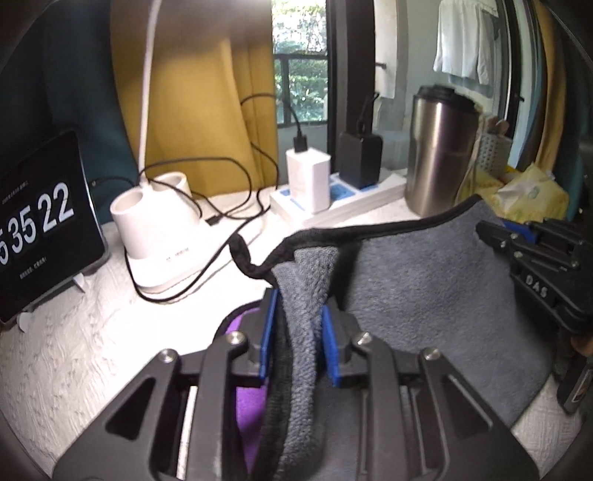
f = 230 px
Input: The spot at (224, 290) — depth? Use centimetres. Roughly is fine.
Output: 18 centimetres
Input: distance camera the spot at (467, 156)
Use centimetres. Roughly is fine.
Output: 19 centimetres
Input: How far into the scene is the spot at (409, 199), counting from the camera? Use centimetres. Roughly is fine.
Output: 28 centimetres
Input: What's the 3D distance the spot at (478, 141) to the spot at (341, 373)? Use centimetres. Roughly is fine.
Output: 28 centimetres
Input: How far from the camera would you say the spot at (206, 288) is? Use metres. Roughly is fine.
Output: 0.18 metres
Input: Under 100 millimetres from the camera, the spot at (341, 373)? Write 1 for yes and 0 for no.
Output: 1
